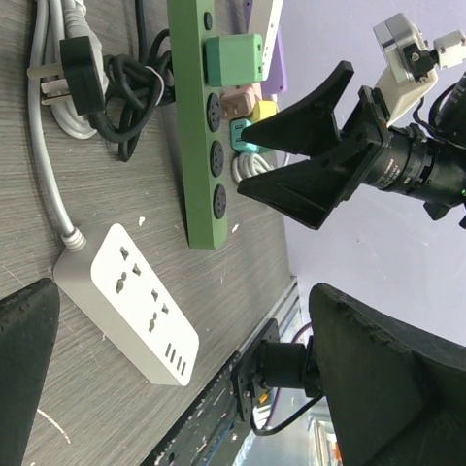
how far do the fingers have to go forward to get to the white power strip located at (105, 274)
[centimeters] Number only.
7.0

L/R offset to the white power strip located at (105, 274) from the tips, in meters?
left: 0.050

